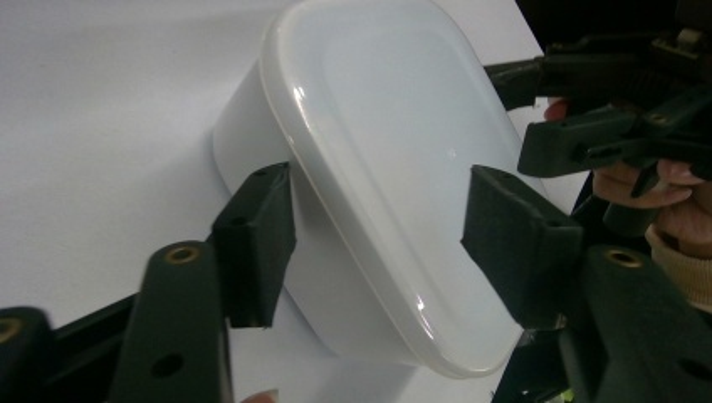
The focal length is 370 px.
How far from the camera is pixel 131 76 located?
0.422ft

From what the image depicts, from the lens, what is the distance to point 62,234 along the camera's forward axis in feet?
0.338

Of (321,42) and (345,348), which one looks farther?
(345,348)

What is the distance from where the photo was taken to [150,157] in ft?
0.408

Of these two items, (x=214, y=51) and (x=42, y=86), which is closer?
(x=42, y=86)

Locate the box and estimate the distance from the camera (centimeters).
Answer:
[378,141], 10.5 centimeters

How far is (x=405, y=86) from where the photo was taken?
0.400 ft

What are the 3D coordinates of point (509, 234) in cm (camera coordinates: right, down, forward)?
(3.5, 0.7, 8.3)

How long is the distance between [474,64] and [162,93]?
0.129 meters

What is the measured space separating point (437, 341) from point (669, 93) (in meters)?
0.179

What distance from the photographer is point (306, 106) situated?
0.091 metres

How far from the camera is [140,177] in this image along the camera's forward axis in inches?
4.74

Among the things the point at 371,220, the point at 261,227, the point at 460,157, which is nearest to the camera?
the point at 261,227

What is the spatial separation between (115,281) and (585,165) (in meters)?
0.173

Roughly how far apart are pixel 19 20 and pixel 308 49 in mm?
93

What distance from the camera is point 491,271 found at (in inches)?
3.57

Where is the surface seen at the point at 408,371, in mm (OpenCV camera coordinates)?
(25, 79, 169)

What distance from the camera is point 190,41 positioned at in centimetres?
14.8
